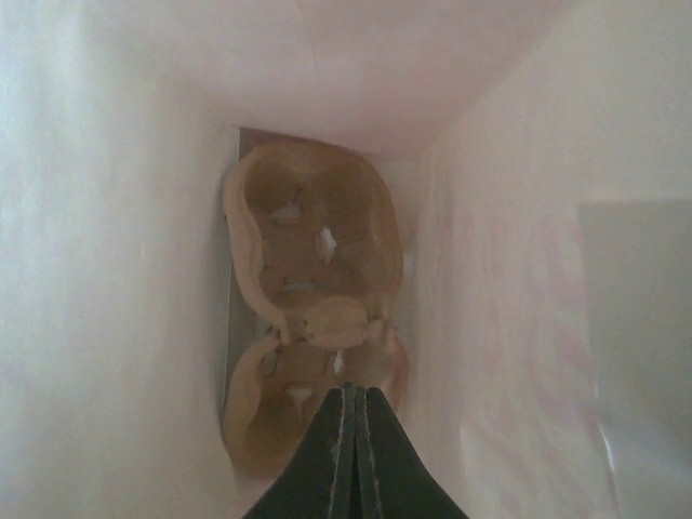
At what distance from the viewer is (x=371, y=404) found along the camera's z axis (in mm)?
79

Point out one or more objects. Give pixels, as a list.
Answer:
- brown two-cup pulp carrier (314, 243)

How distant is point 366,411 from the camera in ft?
0.250

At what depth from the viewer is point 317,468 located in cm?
5.8

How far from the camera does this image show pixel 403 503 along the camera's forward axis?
0.050 m

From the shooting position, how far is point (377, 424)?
7.1 centimetres

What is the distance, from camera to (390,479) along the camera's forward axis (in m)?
0.055

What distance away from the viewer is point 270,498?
52mm

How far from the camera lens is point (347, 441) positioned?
67 mm
